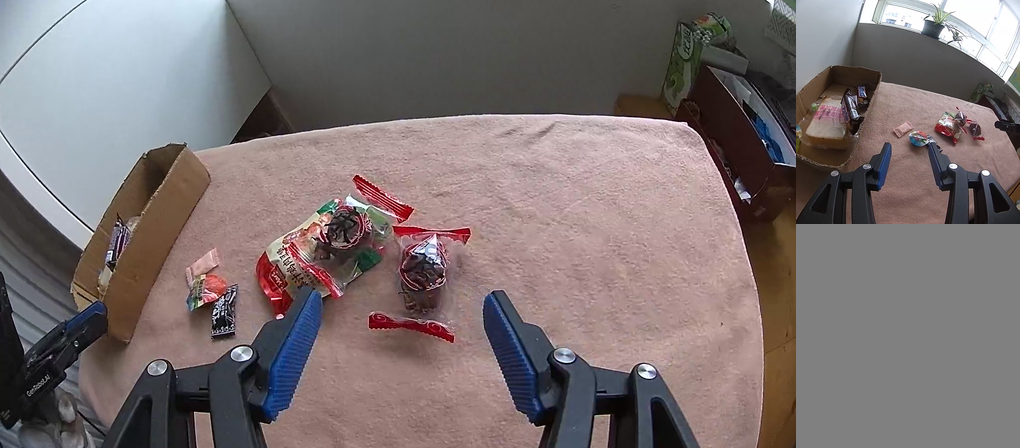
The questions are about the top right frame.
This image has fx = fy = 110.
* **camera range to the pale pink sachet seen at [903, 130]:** 244 mm
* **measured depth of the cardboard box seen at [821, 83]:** 228 mm
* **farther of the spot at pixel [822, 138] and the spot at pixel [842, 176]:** The spot at pixel [822, 138]
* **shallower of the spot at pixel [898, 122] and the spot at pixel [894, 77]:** The spot at pixel [898, 122]
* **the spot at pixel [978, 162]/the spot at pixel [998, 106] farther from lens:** The spot at pixel [998, 106]
